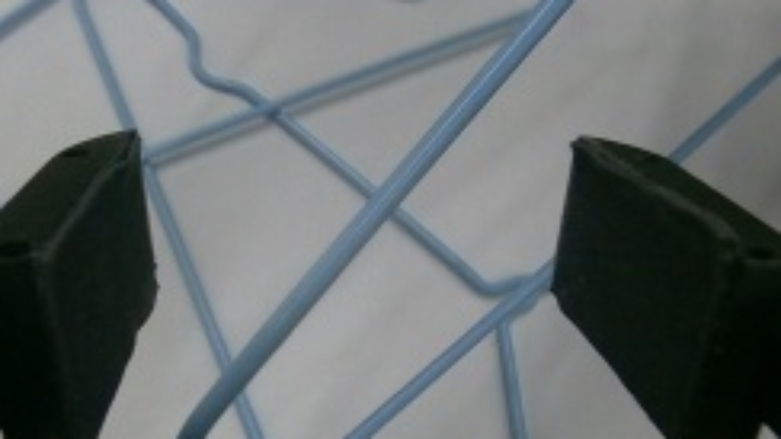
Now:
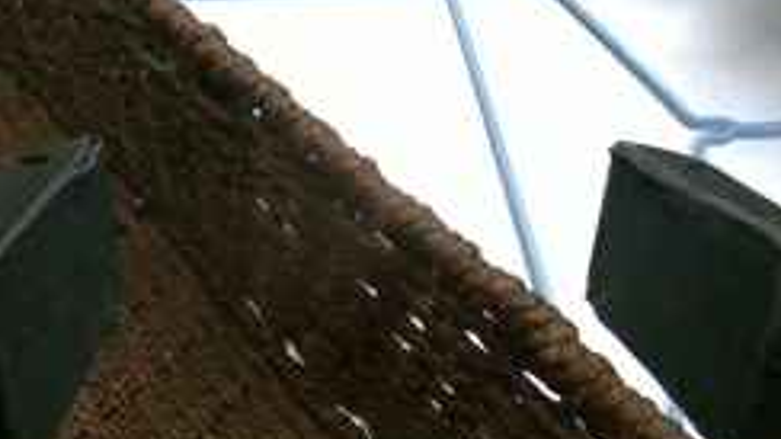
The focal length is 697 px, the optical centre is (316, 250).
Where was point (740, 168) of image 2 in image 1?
[555, 340]
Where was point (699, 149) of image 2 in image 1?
[502, 330]
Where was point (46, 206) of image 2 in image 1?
on the gripper
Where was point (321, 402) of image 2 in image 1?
out of view
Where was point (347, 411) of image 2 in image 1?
out of view
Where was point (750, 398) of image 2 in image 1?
on the gripper
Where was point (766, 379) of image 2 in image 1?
on the gripper
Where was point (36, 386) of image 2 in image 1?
on the gripper
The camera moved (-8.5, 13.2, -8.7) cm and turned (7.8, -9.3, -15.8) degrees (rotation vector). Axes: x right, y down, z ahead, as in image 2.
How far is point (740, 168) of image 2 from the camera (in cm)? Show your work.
In image 1: (555, 340)
Lens distortion: small
Corrected for the turn = (555, 340) rotated by (-7.8, 9.3, 15.8) degrees = (648, 534)
Shift in y = 534 - 168 = 366 px
Pixels from centre = 534 - 250 = 284 px
Depth = (focal length × move down - pixels from centre × move ahead) / shift = (697 × 13.2 - 284 × (-8.7)) / 366 = (9200.4 - (-2470.8)) / 366 = 11671.2 / 366 = 31.9 cm
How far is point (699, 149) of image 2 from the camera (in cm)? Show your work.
In image 1: (502, 330)
Lens distortion: small
Corrected for the turn = (502, 330) rotated by (-7.8, 9.3, 15.8) degrees = (591, 504)
Shift in y = 504 - 149 = 355 px
Pixels from centre = 504 - 250 = 254 px
Depth = (focal length × move down - pixels from centre × move ahead) / shift = (697 × 13.2 - 254 × (-8.7)) / 355 = (9200.4 - (-2209.8)) / 355 = 11410.2 / 355 = 32.1 cm
